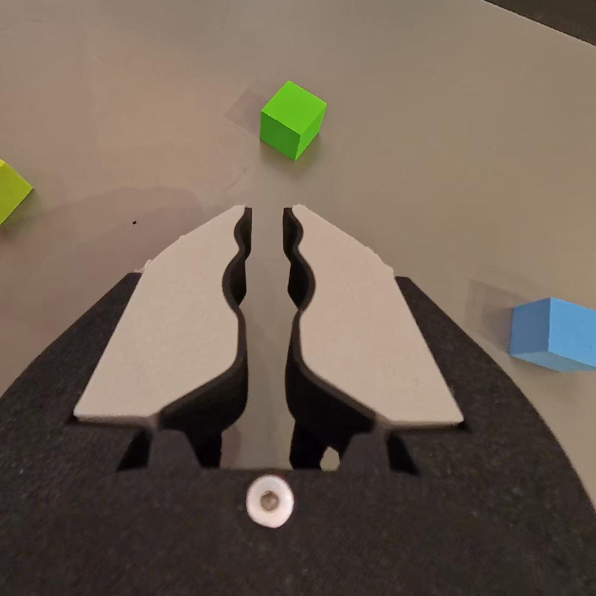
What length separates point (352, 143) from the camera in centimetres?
21.2

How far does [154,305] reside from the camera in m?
0.083

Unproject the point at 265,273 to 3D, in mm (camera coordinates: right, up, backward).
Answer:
(-18, 15, -189)

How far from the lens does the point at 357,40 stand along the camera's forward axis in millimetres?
228

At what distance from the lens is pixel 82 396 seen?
0.217 ft

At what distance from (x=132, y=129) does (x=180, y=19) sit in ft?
0.292

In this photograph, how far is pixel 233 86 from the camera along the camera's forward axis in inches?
8.21

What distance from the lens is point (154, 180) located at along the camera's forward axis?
190 millimetres

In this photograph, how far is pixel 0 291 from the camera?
16.8cm

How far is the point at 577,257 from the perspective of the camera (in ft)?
0.706

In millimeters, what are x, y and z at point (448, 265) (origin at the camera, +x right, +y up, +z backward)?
(76, 20, -204)

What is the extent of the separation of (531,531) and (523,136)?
0.238 m

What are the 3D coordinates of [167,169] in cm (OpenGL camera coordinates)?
(-7.3, 7.2, -19.2)

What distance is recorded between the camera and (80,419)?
0.208 feet
